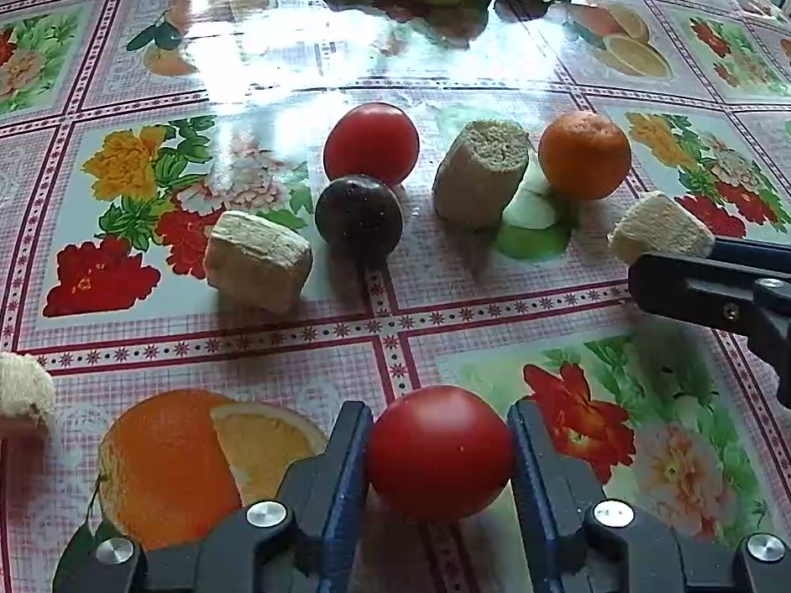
### If I put my fingers on the left side of the orange near 582,149, from the camera's view, are they between the orange near 582,149 and the red tomato near 437,453?
Yes

### Does nudging the red tomato near 437,453 on its left side, as the camera sees it, move it closer or farther, relative to the orange near 582,149?
Closer

### If the photo is trimmed a little at a time from the bottom, which of the red tomato near 437,453 or the orange near 582,149 gets cut off first?
The red tomato

